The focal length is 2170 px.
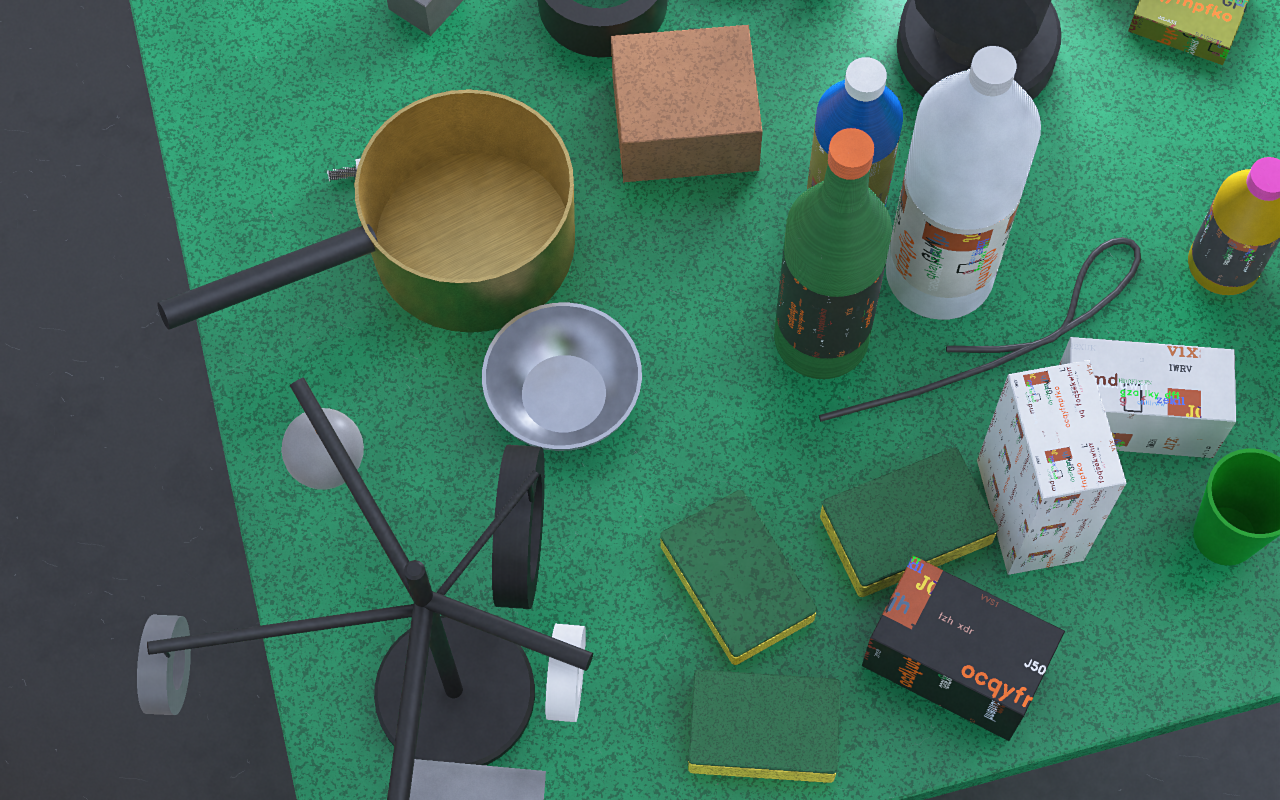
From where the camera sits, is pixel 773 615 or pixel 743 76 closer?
pixel 773 615

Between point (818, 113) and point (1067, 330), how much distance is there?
0.271 metres

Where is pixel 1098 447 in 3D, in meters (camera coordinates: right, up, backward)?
(0.319, -0.033, -1.513)

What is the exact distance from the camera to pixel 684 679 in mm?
1623

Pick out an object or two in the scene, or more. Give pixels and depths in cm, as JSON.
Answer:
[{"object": "sponge", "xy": [737, 577], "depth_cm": 162.5}, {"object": "box", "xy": [961, 648], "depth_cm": 155.4}]

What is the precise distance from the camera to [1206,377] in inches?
64.30

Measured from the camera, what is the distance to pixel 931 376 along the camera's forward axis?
67.64 inches

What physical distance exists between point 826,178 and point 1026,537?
1.005 ft

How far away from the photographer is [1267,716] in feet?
7.920

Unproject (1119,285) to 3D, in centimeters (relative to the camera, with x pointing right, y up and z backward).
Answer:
(38.5, 9.2, -174.2)

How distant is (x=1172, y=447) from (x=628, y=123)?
496mm

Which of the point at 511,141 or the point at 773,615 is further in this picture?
the point at 511,141

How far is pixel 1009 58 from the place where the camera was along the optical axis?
1.470 metres

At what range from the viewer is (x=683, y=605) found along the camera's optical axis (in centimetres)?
164.6

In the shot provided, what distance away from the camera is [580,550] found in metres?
1.664

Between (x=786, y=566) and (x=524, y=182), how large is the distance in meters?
0.398

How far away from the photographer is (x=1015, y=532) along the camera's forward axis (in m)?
1.601

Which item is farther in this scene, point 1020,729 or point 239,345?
point 239,345
